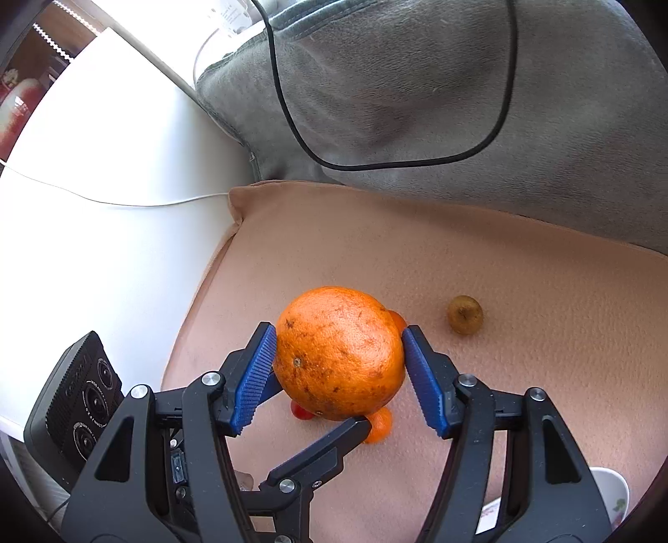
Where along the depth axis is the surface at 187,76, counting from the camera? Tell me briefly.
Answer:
That's 22.9 centimeters.
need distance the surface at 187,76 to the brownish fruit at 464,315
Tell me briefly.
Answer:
I get 40.7 centimeters.
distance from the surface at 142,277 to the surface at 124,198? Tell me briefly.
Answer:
11.1 centimeters
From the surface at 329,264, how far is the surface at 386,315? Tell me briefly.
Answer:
Estimated: 15.2 centimeters.
